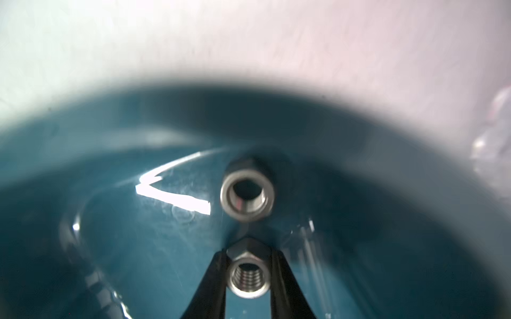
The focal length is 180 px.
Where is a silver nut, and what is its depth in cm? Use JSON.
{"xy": [249, 274], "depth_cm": 8.9}
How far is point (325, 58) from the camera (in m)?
0.07
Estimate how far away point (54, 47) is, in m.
0.08
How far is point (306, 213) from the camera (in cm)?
8.6
